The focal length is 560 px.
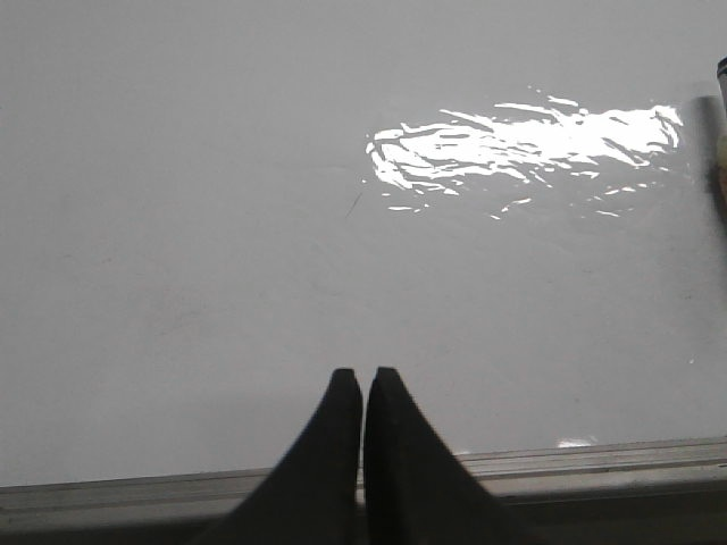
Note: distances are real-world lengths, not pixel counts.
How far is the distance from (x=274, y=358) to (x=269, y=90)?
0.150 m

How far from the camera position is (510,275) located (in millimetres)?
283

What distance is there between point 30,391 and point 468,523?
26.6cm

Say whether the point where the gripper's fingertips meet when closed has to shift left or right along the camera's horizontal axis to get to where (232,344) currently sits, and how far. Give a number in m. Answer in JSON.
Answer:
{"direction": "left", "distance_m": 0.064}

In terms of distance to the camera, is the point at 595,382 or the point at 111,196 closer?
the point at 595,382

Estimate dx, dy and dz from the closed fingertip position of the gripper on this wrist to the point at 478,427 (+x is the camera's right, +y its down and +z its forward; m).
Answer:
(0.054, 0.050, 0.147)

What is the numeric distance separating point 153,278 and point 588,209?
0.742 ft

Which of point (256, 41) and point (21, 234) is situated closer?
point (21, 234)

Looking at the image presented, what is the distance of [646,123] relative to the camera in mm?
308

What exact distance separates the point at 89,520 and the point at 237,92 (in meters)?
0.223

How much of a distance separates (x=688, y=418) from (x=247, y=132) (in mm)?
262

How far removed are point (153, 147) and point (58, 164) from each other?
51mm

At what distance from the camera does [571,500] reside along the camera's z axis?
0.254 metres

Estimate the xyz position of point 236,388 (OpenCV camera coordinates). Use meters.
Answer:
(-0.060, 0.066, 0.267)

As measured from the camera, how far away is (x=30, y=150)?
1.003 ft

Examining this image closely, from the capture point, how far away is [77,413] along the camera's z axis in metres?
0.264

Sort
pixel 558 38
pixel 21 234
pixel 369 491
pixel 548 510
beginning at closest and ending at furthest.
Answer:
1. pixel 369 491
2. pixel 548 510
3. pixel 21 234
4. pixel 558 38

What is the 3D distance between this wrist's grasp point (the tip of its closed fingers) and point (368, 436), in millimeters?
21

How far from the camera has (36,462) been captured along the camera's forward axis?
0.256 m

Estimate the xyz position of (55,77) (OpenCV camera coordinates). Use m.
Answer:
(-0.175, -0.097, 0.320)

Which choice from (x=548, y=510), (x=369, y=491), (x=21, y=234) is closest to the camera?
(x=369, y=491)

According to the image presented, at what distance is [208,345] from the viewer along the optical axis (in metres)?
0.273

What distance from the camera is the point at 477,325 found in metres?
0.276

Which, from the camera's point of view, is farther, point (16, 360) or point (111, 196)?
point (111, 196)

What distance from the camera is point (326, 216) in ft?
0.962

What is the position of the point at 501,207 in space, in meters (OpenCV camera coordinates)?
(0.072, -0.022, 0.295)

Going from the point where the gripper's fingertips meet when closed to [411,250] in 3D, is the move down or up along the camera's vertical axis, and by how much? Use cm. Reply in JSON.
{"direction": "up", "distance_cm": 3.3}
